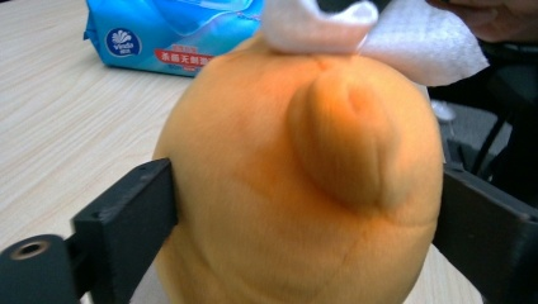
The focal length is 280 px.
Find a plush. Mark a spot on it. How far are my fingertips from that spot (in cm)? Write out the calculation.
Where the fingertips would meet: at (292, 170), depth: about 11.4 cm
Plush: at (300, 142), depth: about 6.9 cm
Ahead = object depth - fingertip depth = 6.9 - 11.4 = -4.5 cm
Right of the fingertips: about -0.2 cm
Down from the fingertips: about -1.0 cm
Distance = sqrt(ahead^2 + right^2 + down^2) = sqrt((-4.5)^2 + (-0.2)^2 + (-1.0)^2) = 4.6 cm
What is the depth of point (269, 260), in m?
0.07
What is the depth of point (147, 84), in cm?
28.2
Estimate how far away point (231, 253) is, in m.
0.08
